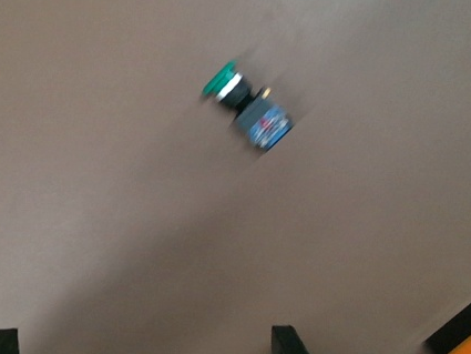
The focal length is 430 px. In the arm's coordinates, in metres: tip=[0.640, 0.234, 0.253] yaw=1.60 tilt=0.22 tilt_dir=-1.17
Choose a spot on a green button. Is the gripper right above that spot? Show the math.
Green button: at (247, 105)
Where the gripper would land: (216, 188)
Offset right in the picture ≈ 0.029 m
Offset up in the picture ≈ 0.078 m
Picture right, in the arm's axes = (cos(yaw), sin(yaw)) = (cos(1.60), sin(1.60)) = (-0.029, 1.000)
Picture up, in the arm's axes = (-sin(yaw), cos(yaw)) = (-1.000, -0.029)
Move = offset right · picture right + offset up · picture up = 0.029 · (-0.029, 1.000) + 0.078 · (-1.000, -0.029) = (-0.079, 0.027) m
Goal = tip + move = (0.640, 0.234) + (-0.079, 0.027) = (0.561, 0.261) m
Distance to move = √((-0.079)² + 0.027²) = 0.083 m
Lined up (within 0.02 m)? 0.083 ≥ 0.02, so no
